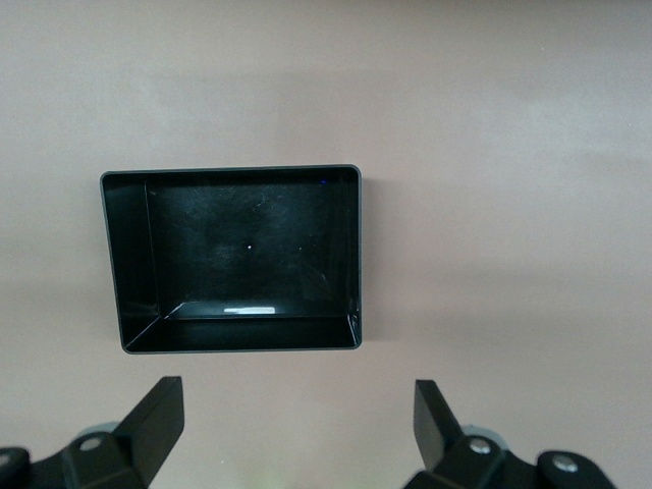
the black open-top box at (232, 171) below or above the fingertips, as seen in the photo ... Above.
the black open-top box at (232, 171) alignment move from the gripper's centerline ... 4.4 in to the left, then 4.6 in up.
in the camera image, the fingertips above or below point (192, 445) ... Above.
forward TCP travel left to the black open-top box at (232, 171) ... 14.7 in.
